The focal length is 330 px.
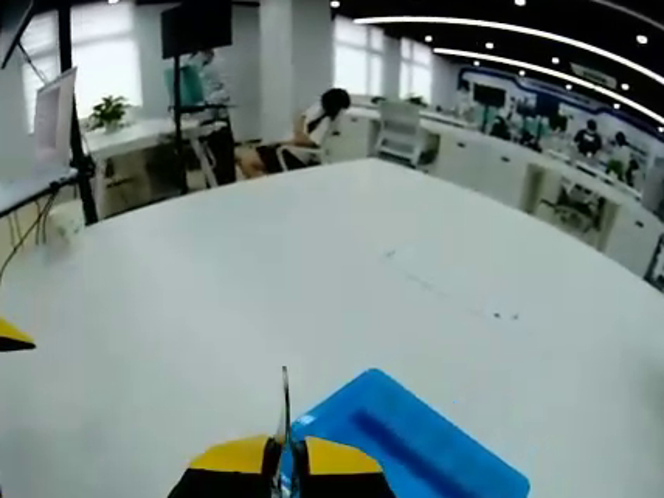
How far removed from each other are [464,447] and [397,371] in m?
0.125

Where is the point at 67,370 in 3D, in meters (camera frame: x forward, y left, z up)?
(0.248, 0.279, -0.126)

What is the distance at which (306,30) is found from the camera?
3.560 metres

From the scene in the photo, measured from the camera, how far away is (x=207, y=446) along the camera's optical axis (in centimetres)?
21.7

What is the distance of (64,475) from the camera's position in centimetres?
15.1

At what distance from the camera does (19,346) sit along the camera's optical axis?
166mm

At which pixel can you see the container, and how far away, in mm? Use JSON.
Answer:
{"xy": [421, 464], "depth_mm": 217}

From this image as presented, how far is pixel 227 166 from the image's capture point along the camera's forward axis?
2.478m

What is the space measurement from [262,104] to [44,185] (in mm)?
4101

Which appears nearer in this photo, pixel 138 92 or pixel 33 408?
pixel 33 408

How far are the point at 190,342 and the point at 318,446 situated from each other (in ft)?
0.913

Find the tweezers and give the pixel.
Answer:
(284, 427)

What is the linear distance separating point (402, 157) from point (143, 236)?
2.715m

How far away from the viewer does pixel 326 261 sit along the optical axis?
1.620 feet

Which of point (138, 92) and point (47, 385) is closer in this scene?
point (47, 385)

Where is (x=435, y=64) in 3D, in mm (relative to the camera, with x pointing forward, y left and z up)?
(5763, -2229, 3787)

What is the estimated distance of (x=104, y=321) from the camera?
0.324 meters

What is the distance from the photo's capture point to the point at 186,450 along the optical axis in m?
0.209

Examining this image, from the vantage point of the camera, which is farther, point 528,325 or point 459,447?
point 528,325
